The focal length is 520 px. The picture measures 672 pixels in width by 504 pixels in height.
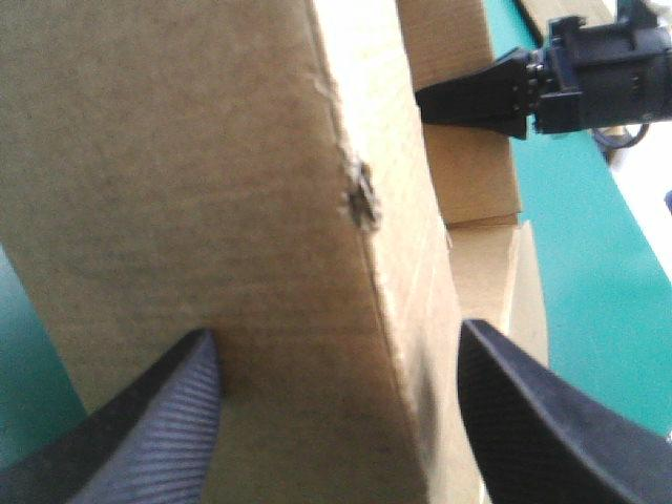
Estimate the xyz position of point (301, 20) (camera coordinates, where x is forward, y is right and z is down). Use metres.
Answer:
(0.085, -0.005, -0.034)

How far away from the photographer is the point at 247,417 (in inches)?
4.85

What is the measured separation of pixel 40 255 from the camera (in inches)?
5.01

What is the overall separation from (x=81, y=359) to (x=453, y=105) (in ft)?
0.96

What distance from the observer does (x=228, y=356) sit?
11.8 centimetres

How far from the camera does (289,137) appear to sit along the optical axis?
0.306 feet

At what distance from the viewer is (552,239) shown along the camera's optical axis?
0.66m

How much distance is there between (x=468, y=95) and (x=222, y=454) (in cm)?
29.1

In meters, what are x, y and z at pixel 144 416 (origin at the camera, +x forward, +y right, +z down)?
(0.081, -0.029, 0.030)

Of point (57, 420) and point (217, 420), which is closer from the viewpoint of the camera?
point (217, 420)

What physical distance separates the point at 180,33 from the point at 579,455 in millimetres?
90

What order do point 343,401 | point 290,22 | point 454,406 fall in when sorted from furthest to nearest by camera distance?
point 454,406
point 343,401
point 290,22

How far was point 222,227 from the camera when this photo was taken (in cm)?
10.5

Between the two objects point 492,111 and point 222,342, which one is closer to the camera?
point 222,342

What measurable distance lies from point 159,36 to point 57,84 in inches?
1.08

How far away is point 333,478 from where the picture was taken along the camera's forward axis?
12.1cm

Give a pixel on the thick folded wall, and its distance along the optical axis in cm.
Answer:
[210, 179], 10.2 cm

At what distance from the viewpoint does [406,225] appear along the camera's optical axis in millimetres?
128
